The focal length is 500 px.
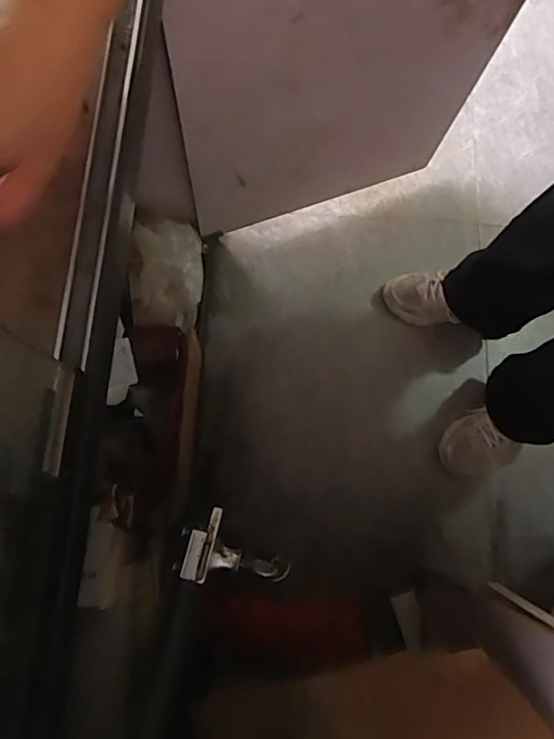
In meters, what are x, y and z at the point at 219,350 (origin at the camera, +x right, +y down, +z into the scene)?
(-0.105, -0.034, 0.914)

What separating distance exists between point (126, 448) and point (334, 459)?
367 millimetres

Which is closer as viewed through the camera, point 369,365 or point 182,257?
point 182,257

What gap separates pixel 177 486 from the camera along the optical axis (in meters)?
0.71

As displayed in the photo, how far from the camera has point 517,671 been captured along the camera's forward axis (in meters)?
0.51

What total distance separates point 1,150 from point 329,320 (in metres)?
0.76

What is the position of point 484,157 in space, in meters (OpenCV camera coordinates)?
(0.431, -0.440, 1.037)

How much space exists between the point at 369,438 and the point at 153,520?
0.42m

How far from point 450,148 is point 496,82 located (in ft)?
0.65

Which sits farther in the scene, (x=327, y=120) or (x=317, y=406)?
(x=317, y=406)

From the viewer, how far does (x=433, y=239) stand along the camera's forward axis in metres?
1.01

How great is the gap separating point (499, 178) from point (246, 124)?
0.63m

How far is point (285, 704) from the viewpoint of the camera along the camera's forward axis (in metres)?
0.51

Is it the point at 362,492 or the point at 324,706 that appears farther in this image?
the point at 362,492

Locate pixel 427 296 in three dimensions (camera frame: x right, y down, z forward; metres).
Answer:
(0.273, -0.132, 0.907)

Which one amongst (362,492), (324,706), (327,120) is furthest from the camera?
(362,492)

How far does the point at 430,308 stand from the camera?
91.0cm

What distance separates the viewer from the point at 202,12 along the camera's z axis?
0.47 metres

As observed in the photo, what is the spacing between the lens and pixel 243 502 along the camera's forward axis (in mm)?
855

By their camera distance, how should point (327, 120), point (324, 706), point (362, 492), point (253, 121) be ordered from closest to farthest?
point (324, 706)
point (253, 121)
point (327, 120)
point (362, 492)

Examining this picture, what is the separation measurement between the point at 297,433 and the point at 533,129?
81.0 centimetres

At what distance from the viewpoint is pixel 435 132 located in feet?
2.87

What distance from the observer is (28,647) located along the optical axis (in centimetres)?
23.0
